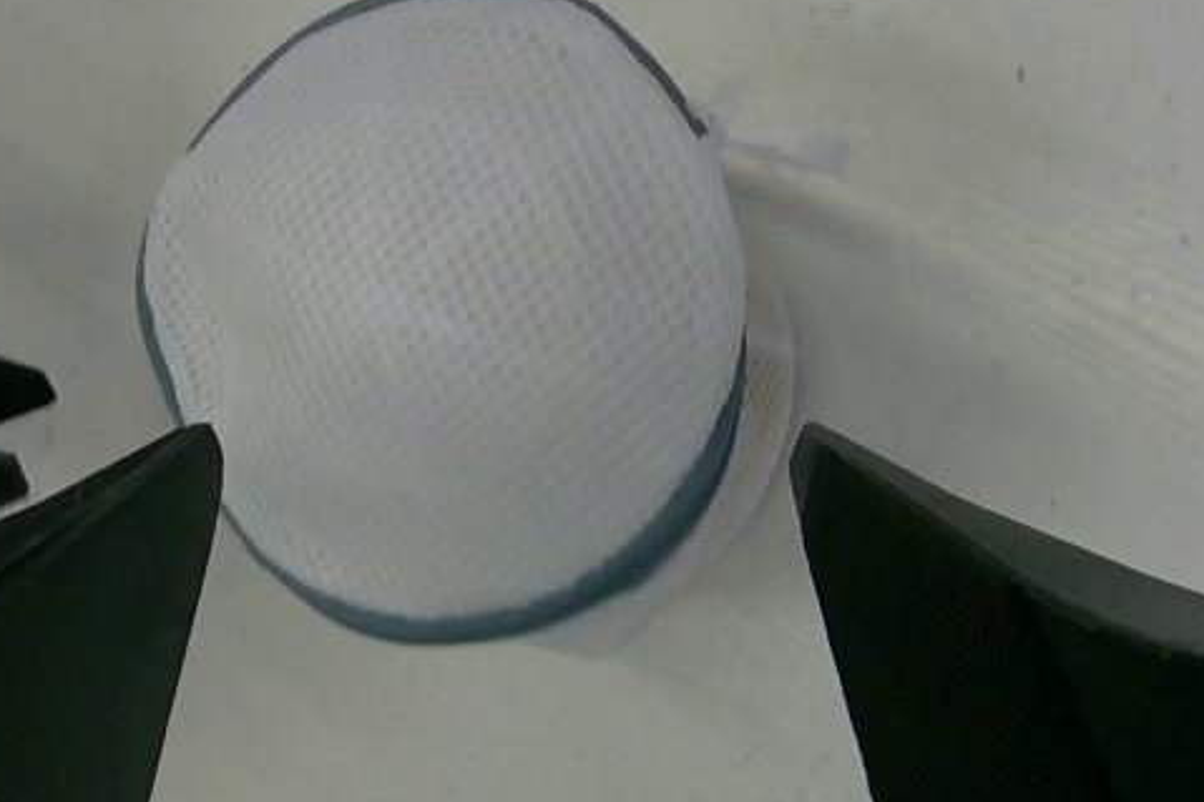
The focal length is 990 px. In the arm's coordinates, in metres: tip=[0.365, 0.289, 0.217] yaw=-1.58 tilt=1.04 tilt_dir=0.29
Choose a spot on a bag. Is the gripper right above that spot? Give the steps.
Bag: at (451, 297)
Spot straight below the gripper: (673, 409)
Gap right in the image ≈ -0.042 m
Gap up in the image ≈ 0.026 m
Image right, in the arm's axes = (cos(yaw), sin(yaw)) = (cos(-1.58), sin(-1.58)) = (-0.009, -1.000)
Image up, in the arm's axes = (-sin(yaw), cos(yaw)) = (1.000, -0.009)
Move = gap right × image right + gap up × image up = -0.042 × (-0.009, -1.000) + 0.026 × (1.000, -0.009) = (0.026, 0.042) m
Target = tip + move = (0.365, 0.289) + (0.026, 0.042) = (0.391, 0.331) m
Length of the move = √(0.026² + 0.042²) = 0.049 m
Lined up (within 0.02 m)? 0.049 ≥ 0.02, so no
